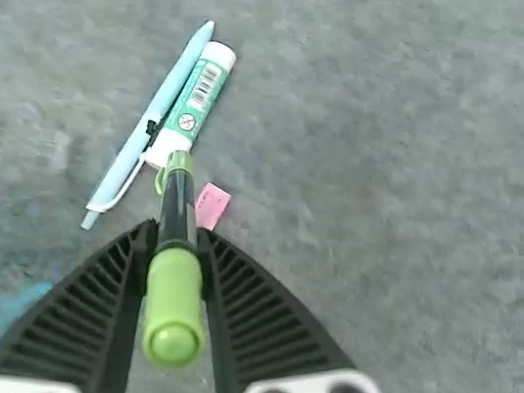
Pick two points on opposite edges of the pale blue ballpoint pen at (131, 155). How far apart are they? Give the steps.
Real size ≈ 14.4 cm
Endpoints: (86, 229), (214, 24)
Size in the image = √((214 − 86)² + (229 − 24)²) = 242 px
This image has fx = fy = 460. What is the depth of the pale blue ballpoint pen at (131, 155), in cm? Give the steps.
Depth = focal length × real size ÷ size in the image = 460 × 14.4 ÷ 242 = 27.4 cm
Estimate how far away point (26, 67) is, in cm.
26.8
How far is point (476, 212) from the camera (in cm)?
29.0
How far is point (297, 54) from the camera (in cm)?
28.9
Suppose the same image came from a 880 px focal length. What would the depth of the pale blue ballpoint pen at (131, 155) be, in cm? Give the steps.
Depth = focal length × real size ÷ size in the image = 880 × 14.4 ÷ 242 = 52.4 cm
